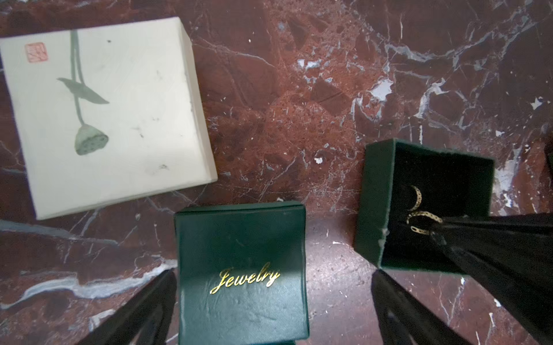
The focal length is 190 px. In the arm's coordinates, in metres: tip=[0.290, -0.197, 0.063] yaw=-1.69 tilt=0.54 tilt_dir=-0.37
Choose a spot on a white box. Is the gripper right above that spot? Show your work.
White box: pixel (120, 119)
Spot straight below the gripper: (268, 255)
Offset right in the image ≈ -0.080 m
Offset up in the image ≈ 0.077 m
Image right, in the arm's axes = (cos(yaw), sin(yaw)) = (cos(-1.69), sin(-1.69)) = (-0.119, -0.993)
Image up, in the arm's axes = (-sin(yaw), cos(yaw)) = (0.993, -0.119)
Move = offset right × image right + offset up × image up = -0.080 × (-0.119, -0.993) + 0.077 × (0.993, -0.119) = (0.086, 0.070) m
Goal = tip + move = (0.290, -0.197) + (0.086, 0.070) = (0.376, -0.127) m
Length of the move = √(0.086² + 0.070²) = 0.111 m
Lined up (within 0.02 m)? 0.111 ≥ 0.02, so no
